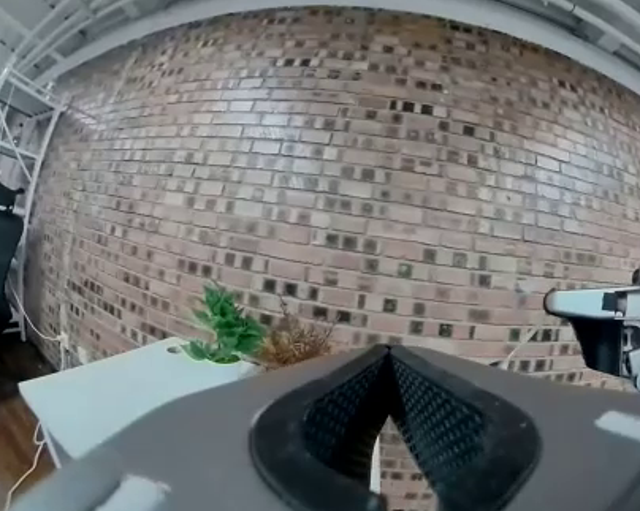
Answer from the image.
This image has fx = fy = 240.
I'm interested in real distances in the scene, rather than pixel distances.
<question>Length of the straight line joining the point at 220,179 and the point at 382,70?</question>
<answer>0.764 metres</answer>
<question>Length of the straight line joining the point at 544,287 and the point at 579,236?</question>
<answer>0.267 metres</answer>
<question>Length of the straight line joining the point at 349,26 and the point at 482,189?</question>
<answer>0.951 metres</answer>
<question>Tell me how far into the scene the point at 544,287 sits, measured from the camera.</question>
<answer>0.604 metres</answer>
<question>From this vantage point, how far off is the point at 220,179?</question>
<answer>0.896 metres</answer>
